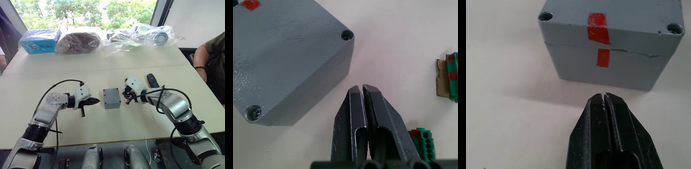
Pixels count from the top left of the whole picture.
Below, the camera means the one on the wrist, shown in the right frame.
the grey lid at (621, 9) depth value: 9 cm
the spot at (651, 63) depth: 10 cm
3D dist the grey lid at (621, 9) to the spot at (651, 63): 4 cm
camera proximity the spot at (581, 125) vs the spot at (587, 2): The spot at (581, 125)
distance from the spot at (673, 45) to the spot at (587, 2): 5 cm
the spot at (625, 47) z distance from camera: 9 cm
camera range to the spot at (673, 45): 9 cm
